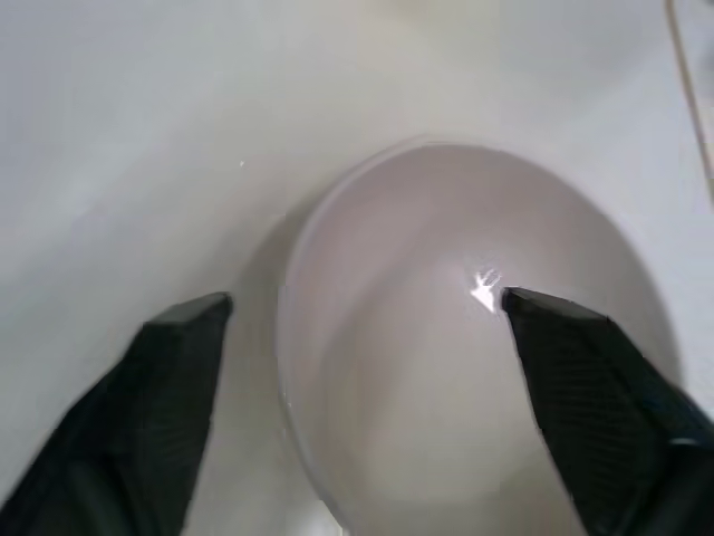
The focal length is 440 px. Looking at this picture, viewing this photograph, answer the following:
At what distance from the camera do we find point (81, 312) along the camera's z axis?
0.148 m

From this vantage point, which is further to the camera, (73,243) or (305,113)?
(305,113)

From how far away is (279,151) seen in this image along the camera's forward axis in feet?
0.600

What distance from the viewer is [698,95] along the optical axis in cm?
26.0

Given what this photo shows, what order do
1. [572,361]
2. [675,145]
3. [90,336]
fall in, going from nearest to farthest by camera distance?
[572,361] < [90,336] < [675,145]

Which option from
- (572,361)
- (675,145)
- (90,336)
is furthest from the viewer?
(675,145)

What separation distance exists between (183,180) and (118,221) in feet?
0.093

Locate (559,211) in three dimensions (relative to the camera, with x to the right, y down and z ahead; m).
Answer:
(0.073, -0.020, 0.153)

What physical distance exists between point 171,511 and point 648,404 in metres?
0.072

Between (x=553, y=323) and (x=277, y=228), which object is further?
(x=277, y=228)

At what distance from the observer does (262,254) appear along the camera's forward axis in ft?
0.554

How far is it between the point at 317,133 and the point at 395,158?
0.213 ft

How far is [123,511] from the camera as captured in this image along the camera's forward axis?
6.0cm

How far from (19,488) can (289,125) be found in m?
0.159

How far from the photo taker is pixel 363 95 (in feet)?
0.663

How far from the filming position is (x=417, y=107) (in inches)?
8.17

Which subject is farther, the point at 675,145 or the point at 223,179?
the point at 675,145

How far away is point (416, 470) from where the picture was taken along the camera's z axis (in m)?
0.146

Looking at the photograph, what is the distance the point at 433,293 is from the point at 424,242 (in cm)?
1.9

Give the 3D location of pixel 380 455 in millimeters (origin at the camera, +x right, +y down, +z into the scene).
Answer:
(10, 62, 146)

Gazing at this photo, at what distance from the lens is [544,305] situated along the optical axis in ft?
0.287

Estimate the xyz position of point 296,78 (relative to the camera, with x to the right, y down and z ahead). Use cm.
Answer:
(-2.4, -8.5, 19.6)

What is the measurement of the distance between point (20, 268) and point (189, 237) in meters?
0.055
